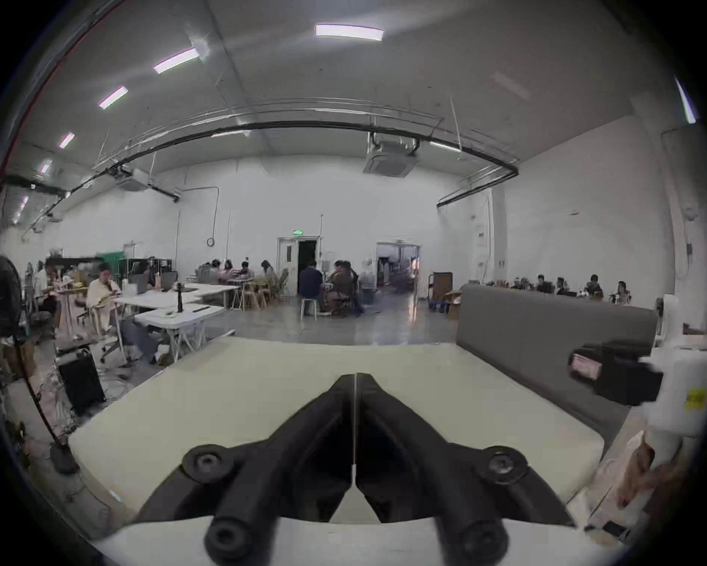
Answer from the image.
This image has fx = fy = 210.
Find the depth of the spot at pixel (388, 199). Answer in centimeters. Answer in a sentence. The camera sees the spot at pixel (388, 199) at a depth of 729.2 cm.
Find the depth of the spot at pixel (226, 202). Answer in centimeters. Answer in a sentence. The camera sees the spot at pixel (226, 202) at a depth of 659.9 cm.
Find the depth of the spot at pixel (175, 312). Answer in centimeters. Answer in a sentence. The camera sees the spot at pixel (175, 312) at a depth of 111.4 cm.
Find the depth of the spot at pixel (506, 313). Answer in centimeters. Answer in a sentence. The camera sees the spot at pixel (506, 313) at a depth of 106.3 cm.
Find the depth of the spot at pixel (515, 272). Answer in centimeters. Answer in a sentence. The camera sees the spot at pixel (515, 272) at a depth of 620.0 cm.
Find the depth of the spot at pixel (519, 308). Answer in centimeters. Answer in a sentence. The camera sees the spot at pixel (519, 308) at a depth of 96.0 cm.
